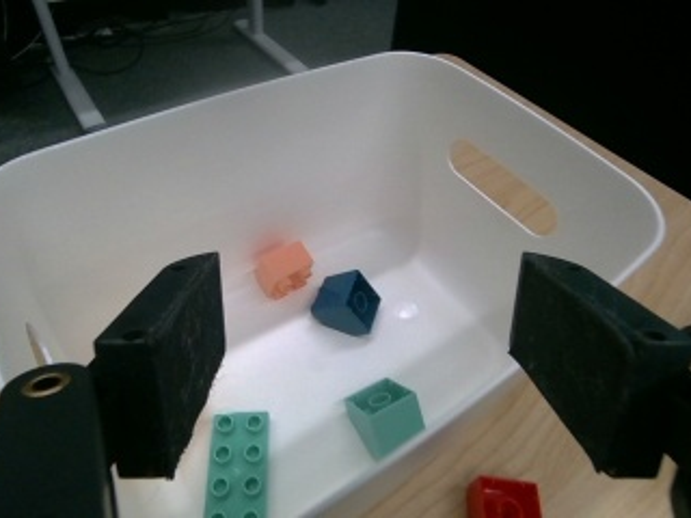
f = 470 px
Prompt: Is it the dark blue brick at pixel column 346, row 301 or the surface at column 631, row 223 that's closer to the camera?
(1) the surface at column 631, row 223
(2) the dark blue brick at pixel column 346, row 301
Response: 1

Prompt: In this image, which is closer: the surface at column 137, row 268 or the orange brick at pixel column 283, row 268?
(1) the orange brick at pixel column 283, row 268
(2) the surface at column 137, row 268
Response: 2

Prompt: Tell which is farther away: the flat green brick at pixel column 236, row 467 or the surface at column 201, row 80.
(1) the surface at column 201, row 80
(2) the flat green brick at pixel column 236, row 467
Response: 1

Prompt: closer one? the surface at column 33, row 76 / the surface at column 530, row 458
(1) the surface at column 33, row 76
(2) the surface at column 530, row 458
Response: 2

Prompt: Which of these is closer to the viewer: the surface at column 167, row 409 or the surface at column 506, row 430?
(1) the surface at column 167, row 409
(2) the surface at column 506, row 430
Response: 1

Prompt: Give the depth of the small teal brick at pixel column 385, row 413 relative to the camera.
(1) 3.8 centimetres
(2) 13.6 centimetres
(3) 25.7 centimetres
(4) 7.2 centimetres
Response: 3

